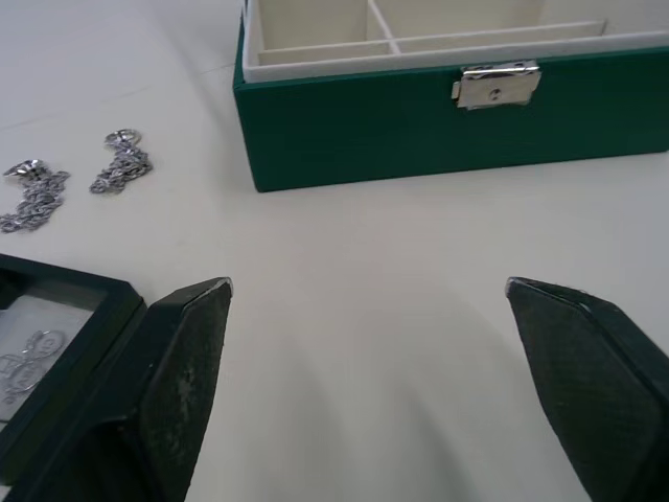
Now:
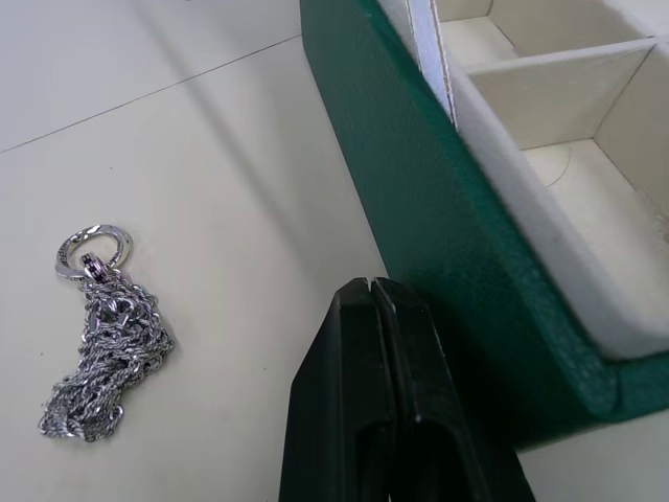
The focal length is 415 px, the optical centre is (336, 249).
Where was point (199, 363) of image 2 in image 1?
[169, 177]
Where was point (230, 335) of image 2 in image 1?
[185, 169]
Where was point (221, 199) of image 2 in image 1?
[194, 125]
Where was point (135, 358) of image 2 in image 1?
[141, 170]
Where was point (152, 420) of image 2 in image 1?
[145, 193]
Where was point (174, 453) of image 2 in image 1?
[152, 202]
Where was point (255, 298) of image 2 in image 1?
[200, 158]
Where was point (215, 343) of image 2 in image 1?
[178, 172]
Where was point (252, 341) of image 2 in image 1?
[194, 172]
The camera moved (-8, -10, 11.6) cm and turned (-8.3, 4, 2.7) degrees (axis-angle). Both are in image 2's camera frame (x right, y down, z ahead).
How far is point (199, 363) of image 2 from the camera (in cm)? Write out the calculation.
Same point in image 1: (169, 177)
Lens distortion: small
Without the rotation = (169, 177) rotated by (8.3, -4, -2.7) degrees = (122, 119)
Disparity in y = 119 - 363 = -244 px
Pixels from centre = 119 - 249 = -130 px
Depth = (focal length * move down - pixels from centre * move ahead) / disparity = (415 * (-10) - (-130) * 11.6) / (-244) = (-4150 - (-1508)) / (-244) = -2642 / (-244) = 10.8 cm
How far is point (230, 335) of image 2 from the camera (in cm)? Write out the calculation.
Same point in image 1: (185, 169)
Lens distortion: small
Without the rotation = (185, 169) rotated by (8.3, -4, -2.7) degrees = (139, 110)
Disparity in y = 110 - 335 = -225 px
Pixels from centre = 110 - 249 = -139 px
Depth = (focal length * move down - pixels from centre * move ahead) / disparity = (415 * (-10) - (-139) * 11.6) / (-225) = (-4150 - (-1612.4)) / (-225) = -2537.6 / (-225) = 11.3 cm
